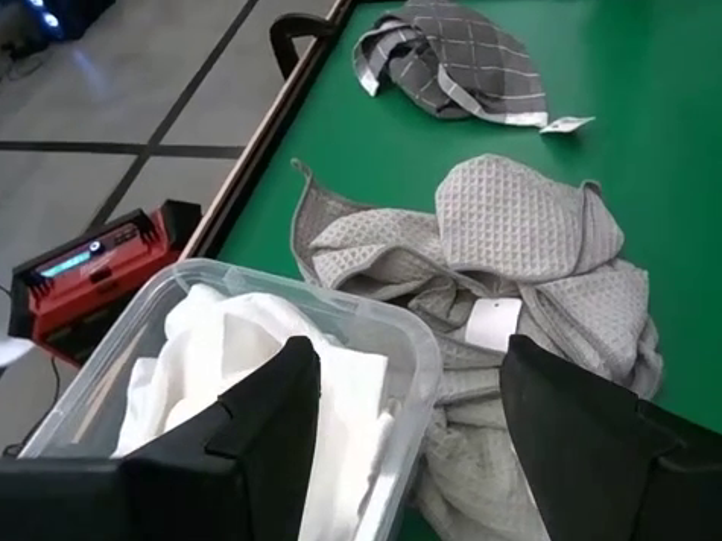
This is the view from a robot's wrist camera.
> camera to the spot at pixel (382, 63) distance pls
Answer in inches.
Estimated at 23.7 inches.
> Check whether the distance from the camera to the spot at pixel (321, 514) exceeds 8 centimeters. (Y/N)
Y.
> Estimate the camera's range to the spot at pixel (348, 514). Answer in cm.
Estimated at 20.7 centimeters.
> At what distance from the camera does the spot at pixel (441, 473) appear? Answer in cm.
Close to 32.0 centimeters.
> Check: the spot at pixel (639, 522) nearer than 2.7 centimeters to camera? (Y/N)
N.
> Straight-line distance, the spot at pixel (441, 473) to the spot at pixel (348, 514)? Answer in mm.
Around 131 millimeters.
